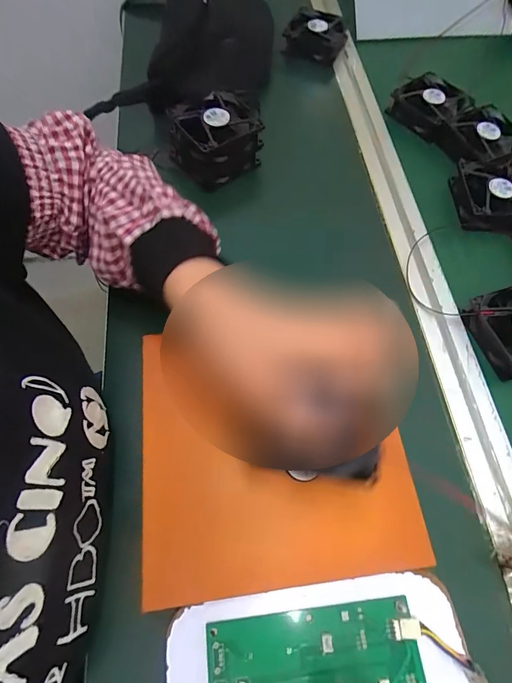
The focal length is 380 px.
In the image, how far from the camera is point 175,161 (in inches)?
17.44

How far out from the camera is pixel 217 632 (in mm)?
245

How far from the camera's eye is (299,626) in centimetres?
24.8

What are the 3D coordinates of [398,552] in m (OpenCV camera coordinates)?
(0.100, 0.148, 0.263)

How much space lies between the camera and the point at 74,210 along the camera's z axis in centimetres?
30.1

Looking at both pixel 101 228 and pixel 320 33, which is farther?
pixel 320 33

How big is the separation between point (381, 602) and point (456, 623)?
0.050 metres

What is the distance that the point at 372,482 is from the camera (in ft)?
0.710

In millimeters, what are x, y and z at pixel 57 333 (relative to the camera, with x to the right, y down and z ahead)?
(-160, -7, 303)

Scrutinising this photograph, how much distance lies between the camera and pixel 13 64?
0.655m

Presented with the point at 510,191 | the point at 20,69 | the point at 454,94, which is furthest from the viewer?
the point at 20,69

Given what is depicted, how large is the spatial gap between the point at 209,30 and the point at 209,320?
516mm

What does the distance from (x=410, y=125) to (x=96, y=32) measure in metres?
0.504

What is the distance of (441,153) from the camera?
485mm

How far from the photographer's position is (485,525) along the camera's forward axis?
291 millimetres

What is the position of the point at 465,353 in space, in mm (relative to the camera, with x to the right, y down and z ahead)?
(196, 11, 351)

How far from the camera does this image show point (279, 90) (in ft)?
1.786

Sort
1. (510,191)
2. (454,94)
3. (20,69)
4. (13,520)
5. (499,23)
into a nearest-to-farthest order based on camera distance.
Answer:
(13,520) → (510,191) → (454,94) → (499,23) → (20,69)

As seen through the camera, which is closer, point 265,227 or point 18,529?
point 18,529

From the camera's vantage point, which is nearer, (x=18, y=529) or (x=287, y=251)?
(x=18, y=529)

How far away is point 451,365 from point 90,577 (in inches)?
13.12

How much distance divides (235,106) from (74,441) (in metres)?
0.392

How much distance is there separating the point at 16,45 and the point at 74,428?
0.746 metres
